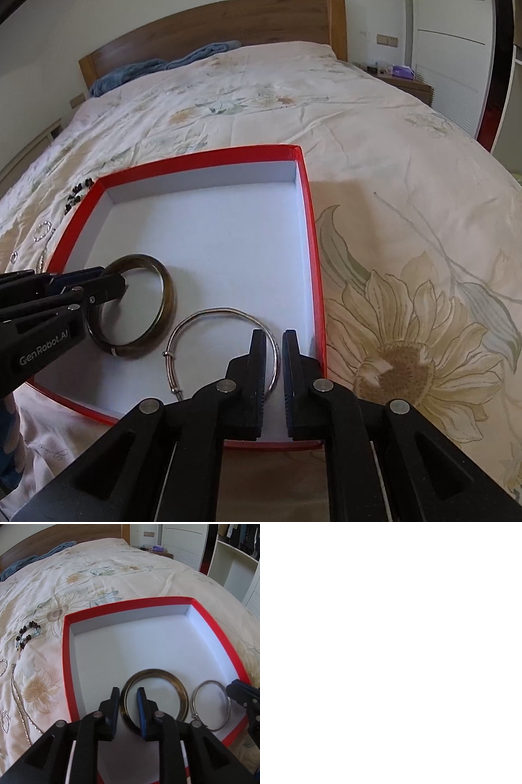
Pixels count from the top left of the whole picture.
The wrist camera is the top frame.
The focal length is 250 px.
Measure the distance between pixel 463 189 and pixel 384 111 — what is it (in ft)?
0.690

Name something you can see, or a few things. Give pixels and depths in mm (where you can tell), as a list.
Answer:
- red-rimmed white box (314, 241): 130 mm
- dark olive bangle (165, 289)
- nightstand (404, 81): 1015 mm
- thin silver bangle (224, 312)
- floral bedspread (429, 241): 151 mm

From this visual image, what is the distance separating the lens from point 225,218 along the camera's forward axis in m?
0.200

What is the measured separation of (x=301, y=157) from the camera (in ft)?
0.583

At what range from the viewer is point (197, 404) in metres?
0.062

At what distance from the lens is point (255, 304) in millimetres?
154

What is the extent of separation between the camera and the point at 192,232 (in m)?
0.196

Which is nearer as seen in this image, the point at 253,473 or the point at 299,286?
the point at 253,473

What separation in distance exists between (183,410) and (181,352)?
0.079 m

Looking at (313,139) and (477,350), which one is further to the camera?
(313,139)

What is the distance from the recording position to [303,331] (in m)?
0.139

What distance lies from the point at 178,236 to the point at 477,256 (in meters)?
0.236

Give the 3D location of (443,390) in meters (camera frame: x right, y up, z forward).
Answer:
(0.098, -0.069, 0.093)

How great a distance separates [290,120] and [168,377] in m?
0.318

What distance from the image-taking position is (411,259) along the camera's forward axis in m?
0.147

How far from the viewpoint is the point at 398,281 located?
14.1 centimetres

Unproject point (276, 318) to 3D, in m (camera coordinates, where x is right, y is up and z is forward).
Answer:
(0.009, -0.035, 0.146)

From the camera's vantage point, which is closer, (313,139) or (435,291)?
(435,291)
